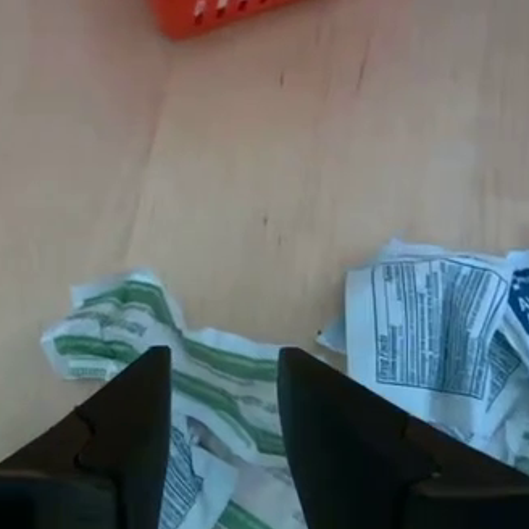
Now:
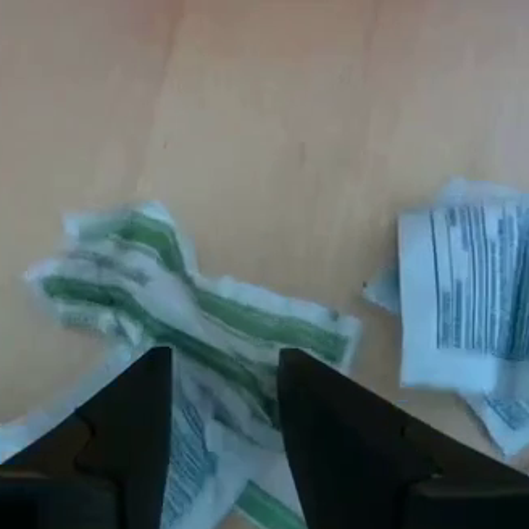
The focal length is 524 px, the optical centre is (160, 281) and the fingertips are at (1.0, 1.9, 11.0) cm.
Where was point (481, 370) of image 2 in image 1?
[415, 400]
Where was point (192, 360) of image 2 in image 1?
[181, 394]
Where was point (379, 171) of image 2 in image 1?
[330, 235]
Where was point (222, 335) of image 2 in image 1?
[207, 374]
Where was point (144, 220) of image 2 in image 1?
[137, 283]
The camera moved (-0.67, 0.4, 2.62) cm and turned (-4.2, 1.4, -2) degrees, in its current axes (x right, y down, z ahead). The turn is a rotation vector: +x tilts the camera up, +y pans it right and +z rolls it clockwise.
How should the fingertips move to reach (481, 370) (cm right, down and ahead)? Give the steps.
Same point in image 1: (415, 400)
Lens distortion: small
Without the rotation = (415, 400) rotated by (4.2, -1.4, 2) degrees = (392, 367)
Shift in x = 392 - 481 = -89 px
Pixels from centre = 392 - 160 = 232 px
Depth = (focal length * move right - pixels from centre * move ahead) / shift = (524 * (-0.67) - 232 * 2.62) / (-89) = (-351.08 - 607.84) / (-89) = -958.92 / (-89) = 10.8 cm
Right of the camera = (x - centre x) * depth / focal length = (481 - 160) * 10.8 / 524 = 6.6 cm
Down from the camera = (y - centre y) * depth / focal length = (370 - 281) * 10.8 / 524 = 1.8 cm
From the fingertips = (right, down, depth) - fingertips = (6.6, 1.8, 10.8) - (1.0, 1.9, 11.0) = (5.6, -0.1, -0.2) cm
Between the fingers? no
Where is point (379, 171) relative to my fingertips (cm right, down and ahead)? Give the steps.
Same point in image 1: (330, 235)
Lens distortion: small
Without the rotation = (330, 235) rotated by (4.2, -1.4, 2) degrees = (320, 202)
Shift in x = 320 - 379 = -59 px
Pixels from centre = 320 - 160 = 160 px
Depth = (focal length * move right - pixels from centre * move ahead) / shift = (524 * (-0.67) - 160 * 2.62) / (-59) = (-351.08 - 419.2) / (-59) = -770.28 / (-59) = 13.1 cm
Right of the camera = (x - centre x) * depth / focal length = (379 - 160) * 13.1 / 524 = 5.5 cm
Down from the camera = (y - centre y) * depth / focal length = (171 - 281) * 13.1 / 524 = -2.8 cm
From the fingertips = (right, down, depth) - fingertips = (5.5, -2.8, 13.1) - (1.0, 1.9, 11.0) = (4.5, -4.7, 2.1) cm
Between the fingers? no
